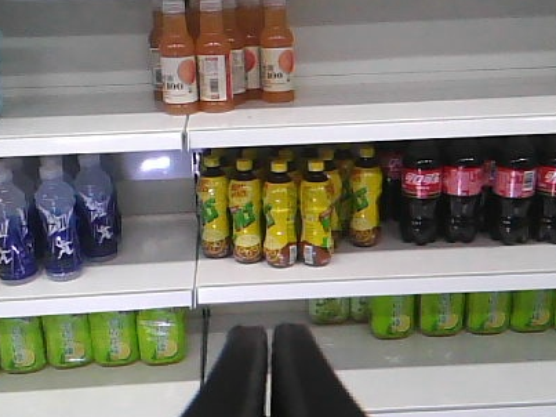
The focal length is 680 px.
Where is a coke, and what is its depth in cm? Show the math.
Pixel: (422, 167)
Edge pixels: (402, 191), (441, 192)
Size in the image = sqrt((441 - 402)^2 + (192 - 191)^2) = 39 px
Physical size: about 7.5 cm
Depth = focal length * physical size / size in the image = 680 * 7.5 / 39 = 130.8 cm
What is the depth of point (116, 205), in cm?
141.6
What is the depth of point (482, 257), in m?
1.33
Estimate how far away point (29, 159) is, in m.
1.28
